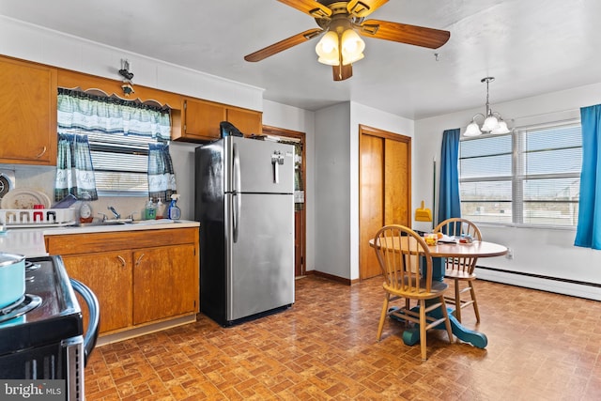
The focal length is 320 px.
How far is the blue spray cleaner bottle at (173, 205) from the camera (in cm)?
325.9
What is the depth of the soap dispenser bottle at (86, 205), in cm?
278.5
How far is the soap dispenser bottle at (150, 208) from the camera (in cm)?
317.8
